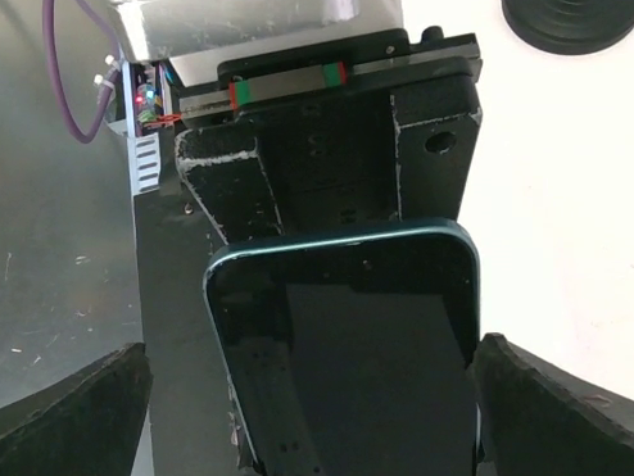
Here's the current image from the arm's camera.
The phone stand at (571, 9) is the target. Which way does the glossy phone at (345, 307) have to move in the image to reach it, right or left? right
If a person carried the phone stand at (571, 9) to the glossy phone at (345, 307), would they be moving it farther from the camera or closer to the camera? closer
The direction from the glossy phone at (345, 307) to the phone stand at (571, 9) in the image: down or up? up
